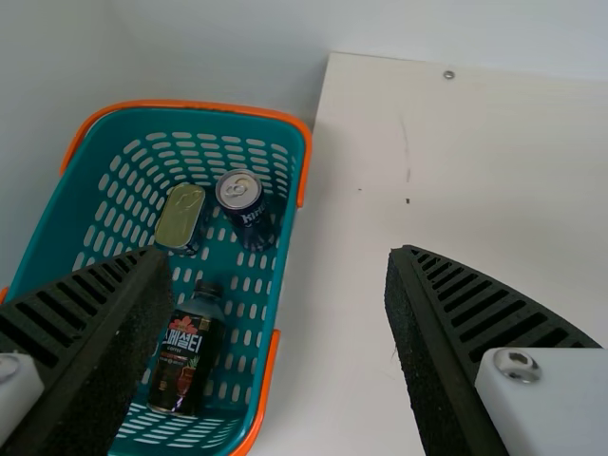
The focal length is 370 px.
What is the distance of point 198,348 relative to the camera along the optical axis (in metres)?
0.454

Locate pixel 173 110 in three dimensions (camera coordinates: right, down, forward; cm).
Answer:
(-16.4, -14.0, 46.3)

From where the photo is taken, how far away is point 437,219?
1.411 feet

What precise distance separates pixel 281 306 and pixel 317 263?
61mm

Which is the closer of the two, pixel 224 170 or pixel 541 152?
pixel 541 152

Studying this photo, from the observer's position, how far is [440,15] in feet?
1.507

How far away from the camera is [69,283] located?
0.092 metres

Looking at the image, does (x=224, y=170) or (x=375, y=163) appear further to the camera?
(x=224, y=170)

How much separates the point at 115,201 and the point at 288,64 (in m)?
0.324

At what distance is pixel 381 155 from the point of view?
18.40 inches

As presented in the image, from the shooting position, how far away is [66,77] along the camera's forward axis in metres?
0.485

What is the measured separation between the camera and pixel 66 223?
40.4cm

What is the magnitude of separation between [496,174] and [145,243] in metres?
0.485

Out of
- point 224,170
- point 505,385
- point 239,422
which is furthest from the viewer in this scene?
point 224,170

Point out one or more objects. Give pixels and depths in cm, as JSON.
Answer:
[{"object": "dark bottle", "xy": [190, 351], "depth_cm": 45.2}, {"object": "basket", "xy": [271, 322], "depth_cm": 32.7}]

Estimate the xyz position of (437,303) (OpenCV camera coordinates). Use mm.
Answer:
(32, 20, 90)

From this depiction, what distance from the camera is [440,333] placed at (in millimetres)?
82

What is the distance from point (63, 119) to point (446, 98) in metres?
0.517
